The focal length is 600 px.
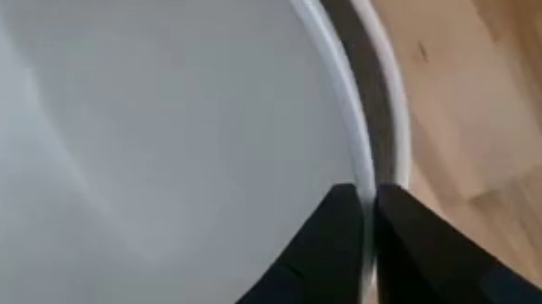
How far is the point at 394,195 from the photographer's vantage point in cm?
9.9

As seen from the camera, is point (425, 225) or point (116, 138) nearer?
point (425, 225)

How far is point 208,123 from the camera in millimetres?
147

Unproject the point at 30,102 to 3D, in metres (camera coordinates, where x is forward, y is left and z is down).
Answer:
(0.161, 0.062, -0.013)

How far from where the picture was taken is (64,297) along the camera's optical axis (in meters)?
0.164

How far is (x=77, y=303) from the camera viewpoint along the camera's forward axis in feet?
0.538

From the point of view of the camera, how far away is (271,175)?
0.140 meters

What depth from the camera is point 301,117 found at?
0.421 ft

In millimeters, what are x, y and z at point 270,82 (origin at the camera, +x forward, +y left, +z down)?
(132, 0, -15)

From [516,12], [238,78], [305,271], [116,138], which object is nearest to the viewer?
[305,271]

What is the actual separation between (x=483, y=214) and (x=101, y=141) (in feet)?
0.474

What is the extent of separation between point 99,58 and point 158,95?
1.8 centimetres

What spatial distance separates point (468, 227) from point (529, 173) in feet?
0.104

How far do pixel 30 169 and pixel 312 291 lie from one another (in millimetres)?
118

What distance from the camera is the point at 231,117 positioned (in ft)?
0.468

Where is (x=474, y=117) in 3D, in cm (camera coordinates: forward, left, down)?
(21.4, -7.4, -1.3)

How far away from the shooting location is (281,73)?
0.423 feet

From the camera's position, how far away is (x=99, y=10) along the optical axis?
14.6cm

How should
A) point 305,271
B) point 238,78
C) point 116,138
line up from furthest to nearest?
point 116,138
point 238,78
point 305,271

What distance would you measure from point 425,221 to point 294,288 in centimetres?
2.8

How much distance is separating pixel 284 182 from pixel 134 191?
0.151 ft

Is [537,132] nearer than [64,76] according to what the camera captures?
No
